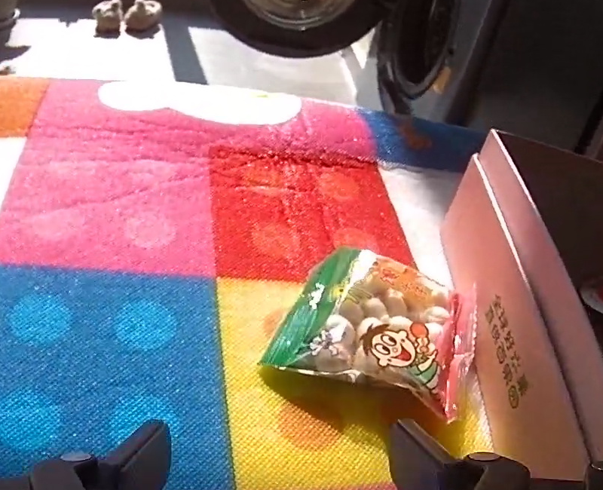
[request] Find the pink cardboard box and give the pixel.
[reply] (509, 287)
[request] Which one's nearer, the spot at (535, 175) or the green snack bag at (368, 328)?
[reply] green snack bag at (368, 328)
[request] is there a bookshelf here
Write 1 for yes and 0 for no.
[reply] 0
